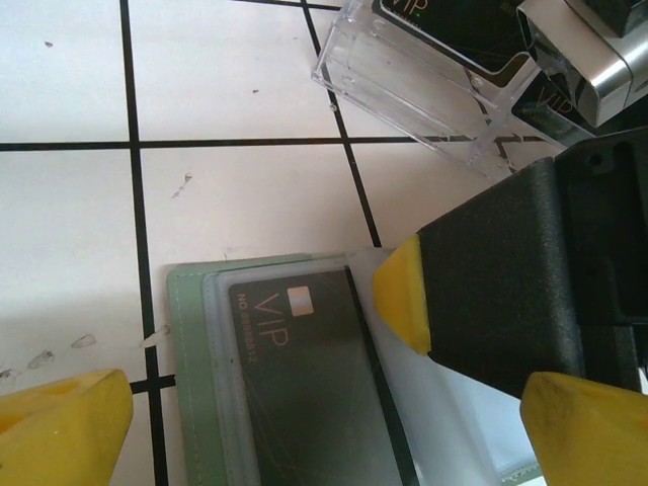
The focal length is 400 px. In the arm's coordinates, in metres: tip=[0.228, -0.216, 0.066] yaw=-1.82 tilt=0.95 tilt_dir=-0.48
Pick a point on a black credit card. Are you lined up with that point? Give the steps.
Black credit card: at (327, 429)
Going straight down, the gripper lands at: (282, 406)
Error right in the picture ≈ 0.016 m
Error up in the picture ≈ -0.007 m
Picture right, in the arm's axes = (cos(yaw), sin(yaw)) = (cos(-1.82), sin(-1.82)) = (-0.247, -0.969)
Picture up, in the arm's axes = (-sin(yaw), cos(yaw)) = (0.969, -0.247)
Move = error right × picture right + error up × picture up = 0.016 × (-0.247, -0.969) + (-0.007) × (0.969, -0.247) = (-0.011, -0.014) m
New position = tip + move = (0.228, -0.216) + (-0.011, -0.014) = (0.217, -0.230) m
Length of the move = √((-0.011)² + (-0.014)²) = 0.018 m
Lined up (within 0.02 m)? 0.018 < 0.02, so yes
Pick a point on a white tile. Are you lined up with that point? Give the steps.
White tile: at (68, 270)
Going straight down, the gripper lands at: (282, 406)
Error right in the picture ≈ -0.078 m
Error up in the picture ≈ 0.044 m
Picture right, in the arm's axes = (cos(yaw), sin(yaw)) = (cos(-1.82), sin(-1.82)) = (-0.247, -0.969)
Picture up, in the arm's axes = (-sin(yaw), cos(yaw)) = (0.969, -0.247)
Move = error right × picture right + error up × picture up = -0.078 × (-0.247, -0.969) + 0.044 × (0.969, -0.247) = (0.062, 0.065) m
New position = tip + move = (0.228, -0.216) + (0.062, 0.065) = (0.290, -0.151) m
Length of the move = √(0.062² + 0.065²) = 0.090 m
Lined up (within 0.02 m)? 0.090 ≥ 0.02, so no
